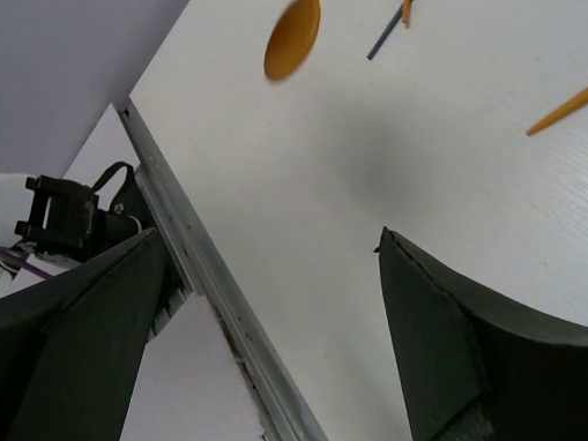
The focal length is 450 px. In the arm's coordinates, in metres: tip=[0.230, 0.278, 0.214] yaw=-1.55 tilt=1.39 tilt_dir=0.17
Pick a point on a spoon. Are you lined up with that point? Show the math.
Spoon: at (296, 30)
Spot straight below the gripper: (477, 320)
Offset right in the picture ≈ -0.006 m
Offset up in the picture ≈ 0.112 m
Picture right, in the arm's axes = (cos(yaw), sin(yaw)) = (cos(-1.55), sin(-1.55)) = (0.021, -1.000)
Picture up, in the arm's axes = (-sin(yaw), cos(yaw)) = (1.000, 0.021)
Move = offset right * picture right + offset up * picture up = -0.006 * (0.021, -1.000) + 0.112 * (1.000, 0.021) = (0.112, 0.008) m
New position = tip + move = (0.230, 0.278) + (0.112, 0.008) = (0.342, 0.286) m
Distance to move = sqrt(0.112^2 + 0.008^2) = 0.112 m
Lined up (within 0.02 m)? 0.112 >= 0.02, so no
